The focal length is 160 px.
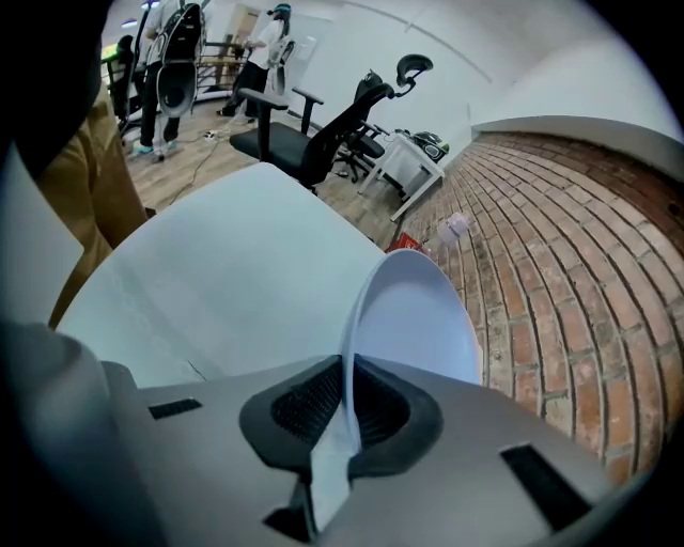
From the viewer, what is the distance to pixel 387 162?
2157 mm

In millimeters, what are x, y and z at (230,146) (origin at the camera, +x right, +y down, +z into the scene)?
(-1148, -1297, 1142)

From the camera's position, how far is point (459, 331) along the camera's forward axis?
212 mm

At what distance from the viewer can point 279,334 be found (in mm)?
137

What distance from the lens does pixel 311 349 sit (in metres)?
0.145

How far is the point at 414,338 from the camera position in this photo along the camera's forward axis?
7.22 inches

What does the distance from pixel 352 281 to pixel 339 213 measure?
4.498ft

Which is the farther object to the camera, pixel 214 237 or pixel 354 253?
pixel 354 253

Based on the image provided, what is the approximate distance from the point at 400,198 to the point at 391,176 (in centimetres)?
41.0

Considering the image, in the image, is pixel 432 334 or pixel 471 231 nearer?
pixel 432 334

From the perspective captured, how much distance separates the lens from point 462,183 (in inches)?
38.75

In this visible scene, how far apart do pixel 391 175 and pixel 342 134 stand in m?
1.967

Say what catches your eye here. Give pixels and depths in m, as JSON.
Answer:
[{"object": "plate", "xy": [419, 312], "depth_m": 0.196}]

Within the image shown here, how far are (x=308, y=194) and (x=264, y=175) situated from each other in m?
0.073

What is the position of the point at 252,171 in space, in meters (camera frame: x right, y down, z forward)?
(-0.140, -0.159, 0.198)

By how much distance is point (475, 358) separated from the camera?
18.9 centimetres

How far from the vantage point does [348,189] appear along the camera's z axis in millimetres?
1693

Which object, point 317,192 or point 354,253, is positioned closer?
point 354,253
